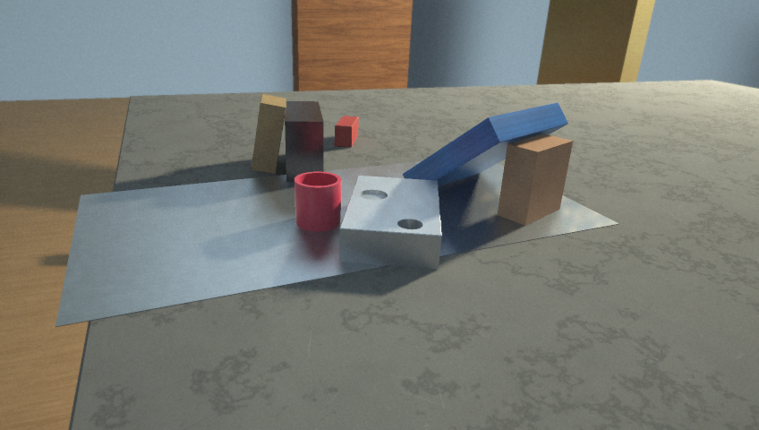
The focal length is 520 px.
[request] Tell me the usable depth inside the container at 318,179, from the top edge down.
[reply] 3.8 cm
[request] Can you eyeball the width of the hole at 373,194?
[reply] 2.5 cm
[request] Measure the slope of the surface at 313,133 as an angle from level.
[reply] 90°
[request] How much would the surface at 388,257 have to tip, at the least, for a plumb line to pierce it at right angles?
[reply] 90°
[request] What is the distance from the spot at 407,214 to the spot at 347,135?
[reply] 29.6 cm
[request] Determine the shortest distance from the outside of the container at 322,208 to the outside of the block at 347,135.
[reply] 22.6 cm
